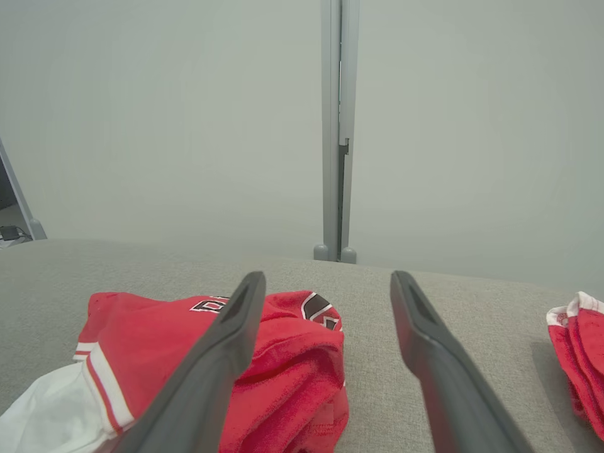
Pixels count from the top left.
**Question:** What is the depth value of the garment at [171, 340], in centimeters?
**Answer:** Maybe 20.8 cm.

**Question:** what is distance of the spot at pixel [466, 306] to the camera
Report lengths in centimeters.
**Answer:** Depth: 35.0 cm.

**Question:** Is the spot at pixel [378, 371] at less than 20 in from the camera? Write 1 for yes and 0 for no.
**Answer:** 1

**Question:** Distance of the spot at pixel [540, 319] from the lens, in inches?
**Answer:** Looks like 12.8 in.

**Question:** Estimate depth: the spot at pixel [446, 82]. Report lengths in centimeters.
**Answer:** Roughly 59.7 cm from the viewpoint.

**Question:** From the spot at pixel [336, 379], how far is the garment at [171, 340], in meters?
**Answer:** ~0.115 m

